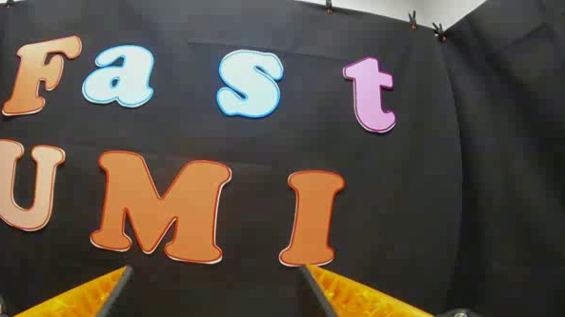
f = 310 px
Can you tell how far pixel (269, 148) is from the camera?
It's 90.0 cm away.
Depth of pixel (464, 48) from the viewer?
It's roughly 113.6 cm from the lens.
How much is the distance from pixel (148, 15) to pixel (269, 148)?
My estimate is 71.3 cm.
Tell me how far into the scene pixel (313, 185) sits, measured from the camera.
90.0 cm, roughly.
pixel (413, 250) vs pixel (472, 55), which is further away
Pixel (472, 55), it's more distant.
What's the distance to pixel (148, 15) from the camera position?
About 95.0 cm.
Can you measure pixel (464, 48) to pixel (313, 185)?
It comes to 99.4 cm.
